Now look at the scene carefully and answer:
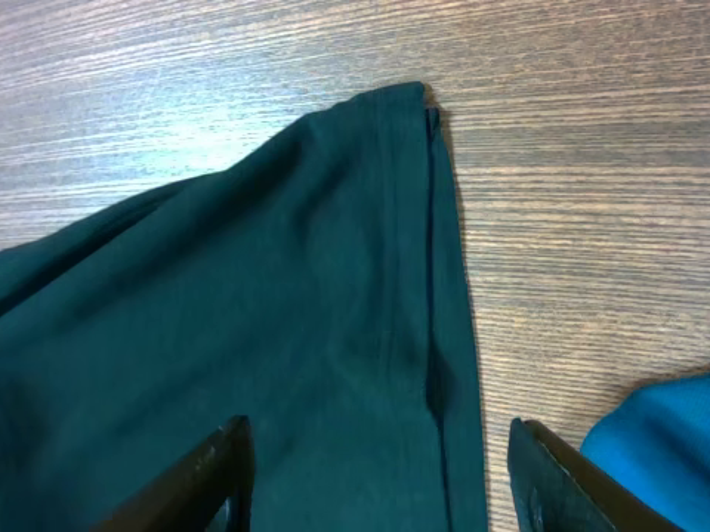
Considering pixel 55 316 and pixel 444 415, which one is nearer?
pixel 444 415

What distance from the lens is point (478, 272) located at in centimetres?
17.6

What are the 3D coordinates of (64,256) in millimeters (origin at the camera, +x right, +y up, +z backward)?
(-153, 5, -265)

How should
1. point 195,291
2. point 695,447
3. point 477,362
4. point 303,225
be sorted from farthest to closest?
point 195,291, point 303,225, point 477,362, point 695,447

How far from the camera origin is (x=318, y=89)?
0.20m

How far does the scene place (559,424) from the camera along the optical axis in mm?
167

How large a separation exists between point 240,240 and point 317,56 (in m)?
0.09

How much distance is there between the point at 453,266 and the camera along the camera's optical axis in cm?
18.0

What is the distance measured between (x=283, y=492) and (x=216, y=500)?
6.24 inches

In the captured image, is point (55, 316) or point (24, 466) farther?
point (24, 466)

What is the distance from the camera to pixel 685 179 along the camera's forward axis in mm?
146

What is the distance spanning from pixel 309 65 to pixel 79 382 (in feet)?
0.69

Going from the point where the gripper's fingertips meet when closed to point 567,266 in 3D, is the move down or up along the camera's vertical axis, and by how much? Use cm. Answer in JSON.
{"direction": "up", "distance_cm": 3.4}

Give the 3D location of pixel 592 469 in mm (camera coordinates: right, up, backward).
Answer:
(35, -30, -68)

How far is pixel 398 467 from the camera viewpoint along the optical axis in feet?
0.64

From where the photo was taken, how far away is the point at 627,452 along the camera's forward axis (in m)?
0.15

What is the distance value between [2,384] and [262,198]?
21.5cm

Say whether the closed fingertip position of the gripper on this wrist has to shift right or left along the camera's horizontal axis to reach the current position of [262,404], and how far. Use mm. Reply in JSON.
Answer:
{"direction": "left", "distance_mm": 49}

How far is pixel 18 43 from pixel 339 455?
0.925ft

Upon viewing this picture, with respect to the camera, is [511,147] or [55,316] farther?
[55,316]

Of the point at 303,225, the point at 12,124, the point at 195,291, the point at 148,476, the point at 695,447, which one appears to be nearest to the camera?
the point at 695,447

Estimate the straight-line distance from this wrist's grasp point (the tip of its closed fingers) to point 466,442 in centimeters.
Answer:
10.0

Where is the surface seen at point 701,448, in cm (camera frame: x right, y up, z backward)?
(10.9, -5.8, -14.2)

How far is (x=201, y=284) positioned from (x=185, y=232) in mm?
25

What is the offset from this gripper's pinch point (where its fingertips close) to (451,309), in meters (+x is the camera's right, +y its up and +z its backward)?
(0.030, 0.018, -0.086)

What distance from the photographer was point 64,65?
10.40 inches

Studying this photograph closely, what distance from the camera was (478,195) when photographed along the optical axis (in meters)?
0.17
